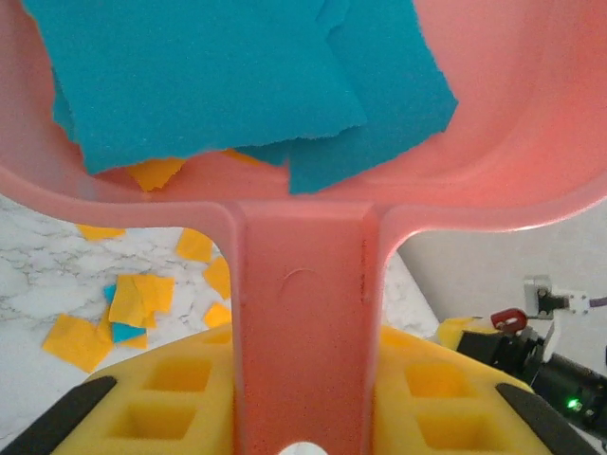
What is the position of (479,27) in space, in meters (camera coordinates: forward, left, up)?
(0.087, -0.042, 0.047)

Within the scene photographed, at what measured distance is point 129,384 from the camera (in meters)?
0.068

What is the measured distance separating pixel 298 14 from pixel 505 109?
0.178ft

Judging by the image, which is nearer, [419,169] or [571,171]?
[571,171]

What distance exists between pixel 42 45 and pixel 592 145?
0.377ft

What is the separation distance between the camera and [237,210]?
62 mm

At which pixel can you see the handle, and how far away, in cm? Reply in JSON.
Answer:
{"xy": [303, 322], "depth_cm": 6.7}

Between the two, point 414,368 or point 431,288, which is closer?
point 414,368

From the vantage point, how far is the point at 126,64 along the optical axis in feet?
0.268

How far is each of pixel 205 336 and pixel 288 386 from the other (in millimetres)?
25

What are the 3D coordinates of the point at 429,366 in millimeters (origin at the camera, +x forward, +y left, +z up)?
(73, -25, -28)

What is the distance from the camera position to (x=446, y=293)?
0.831m

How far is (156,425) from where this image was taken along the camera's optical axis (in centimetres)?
6.2

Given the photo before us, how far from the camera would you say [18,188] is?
0.060 m

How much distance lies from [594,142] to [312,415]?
0.075 m

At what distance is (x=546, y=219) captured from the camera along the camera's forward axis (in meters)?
0.062

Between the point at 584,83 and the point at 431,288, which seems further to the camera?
the point at 431,288

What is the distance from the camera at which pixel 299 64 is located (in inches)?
3.34
